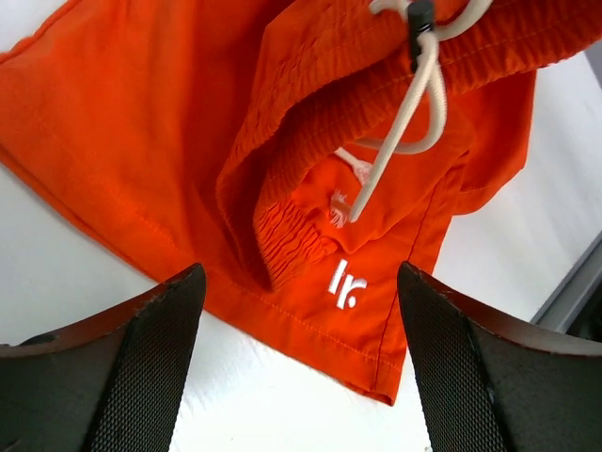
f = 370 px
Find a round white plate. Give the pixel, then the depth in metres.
Not in the image
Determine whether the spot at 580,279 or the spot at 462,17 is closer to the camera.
The spot at 462,17
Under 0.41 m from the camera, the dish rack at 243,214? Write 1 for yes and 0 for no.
Dish rack not visible
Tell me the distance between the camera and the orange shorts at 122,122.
About 0.204 m
